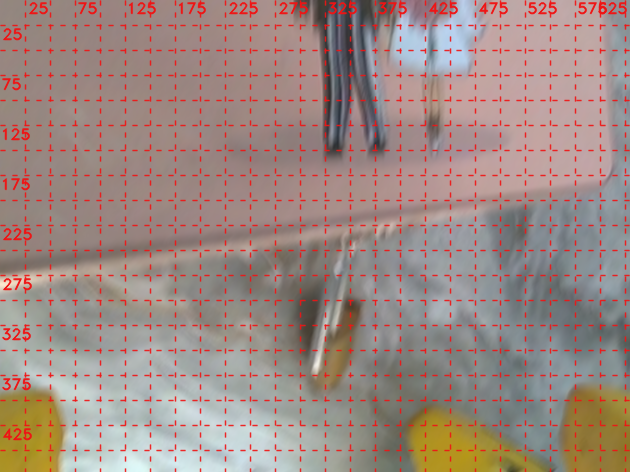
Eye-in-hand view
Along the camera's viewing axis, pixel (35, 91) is 4 inches out.
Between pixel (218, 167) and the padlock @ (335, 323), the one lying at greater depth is the padlock @ (335, 323).
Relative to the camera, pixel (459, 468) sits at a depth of 9 inches.
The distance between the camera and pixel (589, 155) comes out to 9 inches.
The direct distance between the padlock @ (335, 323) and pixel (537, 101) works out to 5 inches.
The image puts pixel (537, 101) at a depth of 8 inches.
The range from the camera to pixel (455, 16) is 7 inches.
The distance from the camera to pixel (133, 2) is 4 inches.
